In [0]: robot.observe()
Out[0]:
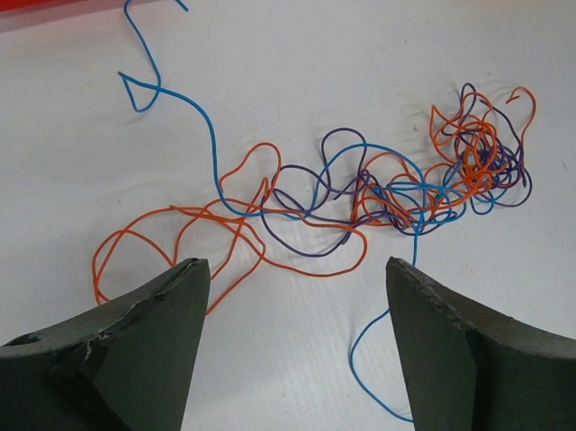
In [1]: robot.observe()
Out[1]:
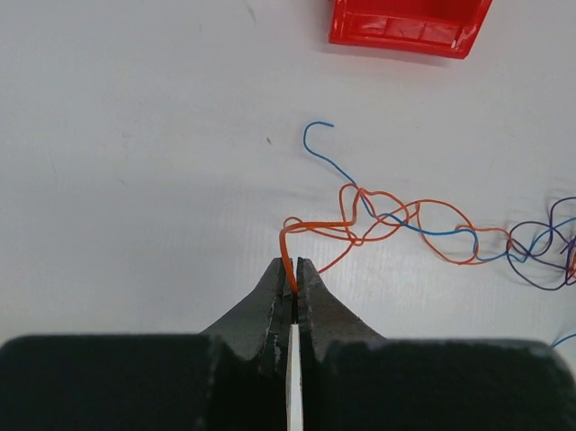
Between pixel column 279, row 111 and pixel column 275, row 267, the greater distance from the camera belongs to pixel column 279, row 111.
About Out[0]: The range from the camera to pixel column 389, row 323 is 11.3 inches.
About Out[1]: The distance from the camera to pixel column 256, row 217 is 13.4 inches.
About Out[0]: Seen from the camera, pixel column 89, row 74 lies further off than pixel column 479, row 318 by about 6.9 inches.
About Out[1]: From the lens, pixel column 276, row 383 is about 2.5 inches away.
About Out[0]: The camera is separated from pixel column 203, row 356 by 10.2 inches.
